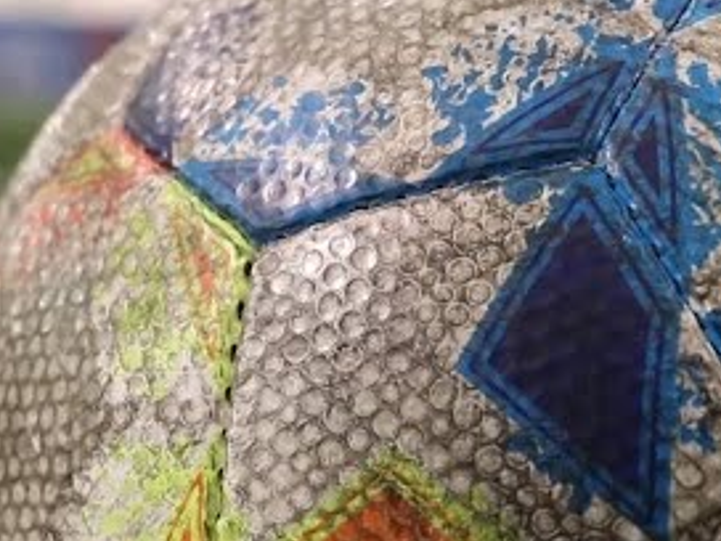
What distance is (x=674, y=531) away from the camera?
1477 mm

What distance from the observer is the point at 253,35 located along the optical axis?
1746 millimetres

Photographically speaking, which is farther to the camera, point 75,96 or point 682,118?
point 75,96

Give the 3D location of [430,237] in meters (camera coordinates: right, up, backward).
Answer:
(0.05, 0.03, -1.56)

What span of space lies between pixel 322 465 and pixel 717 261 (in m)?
0.34

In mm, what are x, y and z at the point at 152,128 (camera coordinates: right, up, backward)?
(-185, 126, -1761)

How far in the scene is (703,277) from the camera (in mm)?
1523

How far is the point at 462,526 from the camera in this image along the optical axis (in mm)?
1498

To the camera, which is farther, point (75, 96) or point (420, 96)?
point (75, 96)

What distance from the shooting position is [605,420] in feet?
4.89

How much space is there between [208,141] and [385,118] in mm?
169

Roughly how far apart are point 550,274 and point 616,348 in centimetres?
8

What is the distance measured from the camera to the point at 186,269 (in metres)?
1.63

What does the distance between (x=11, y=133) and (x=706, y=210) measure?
48.3ft

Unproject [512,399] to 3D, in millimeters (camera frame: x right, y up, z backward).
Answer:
(114, -97, -1501)

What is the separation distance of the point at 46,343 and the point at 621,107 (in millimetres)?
525

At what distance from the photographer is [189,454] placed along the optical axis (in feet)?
5.15

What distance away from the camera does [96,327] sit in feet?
5.45

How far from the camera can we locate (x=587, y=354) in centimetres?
151

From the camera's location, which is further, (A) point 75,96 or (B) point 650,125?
(A) point 75,96

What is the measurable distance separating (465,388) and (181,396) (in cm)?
24
